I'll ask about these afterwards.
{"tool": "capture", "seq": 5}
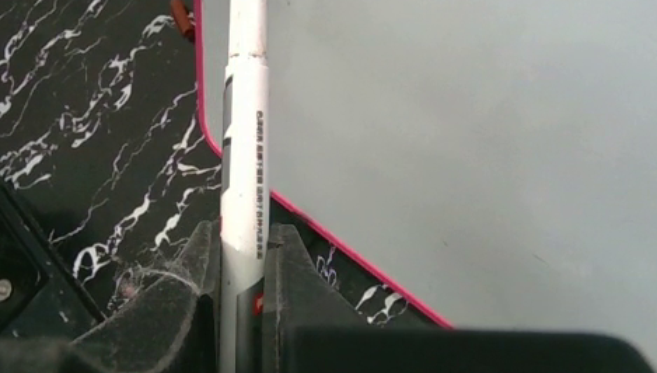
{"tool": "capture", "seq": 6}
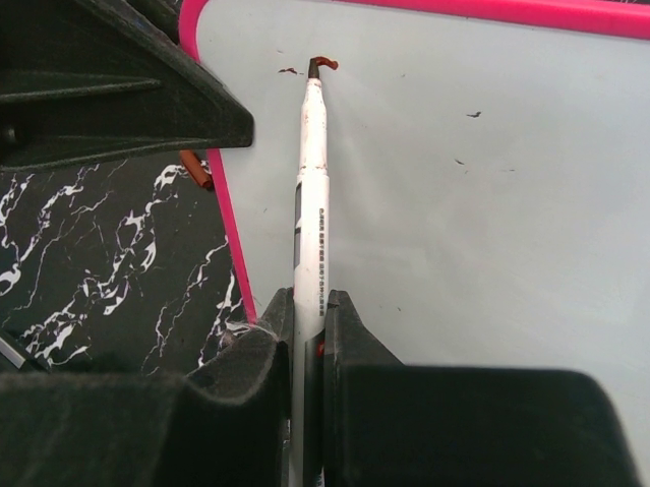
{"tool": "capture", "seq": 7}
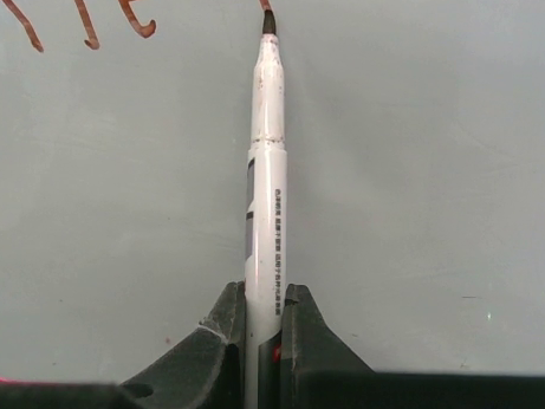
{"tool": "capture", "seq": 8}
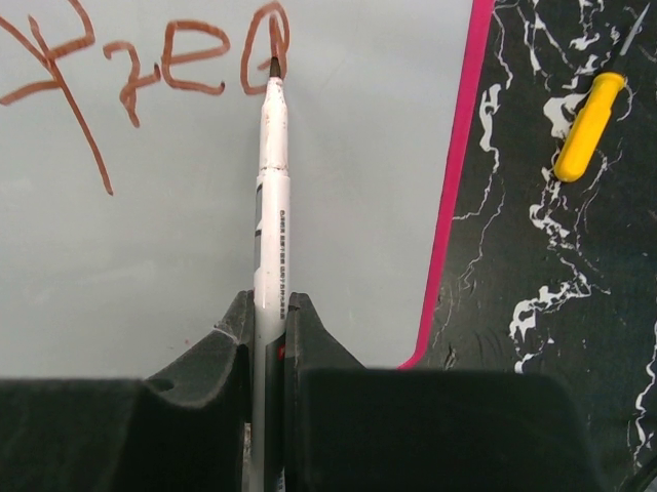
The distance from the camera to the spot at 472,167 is 12.6 inches.
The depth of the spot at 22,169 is 5.5 inches.
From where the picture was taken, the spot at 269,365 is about 4.4 inches away.
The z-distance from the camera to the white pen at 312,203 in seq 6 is 5.0 inches.
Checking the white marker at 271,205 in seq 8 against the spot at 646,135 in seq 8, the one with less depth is the white marker at 271,205 in seq 8.
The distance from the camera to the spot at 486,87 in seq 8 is 13.1 inches.
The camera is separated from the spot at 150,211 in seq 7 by 7.3 inches.
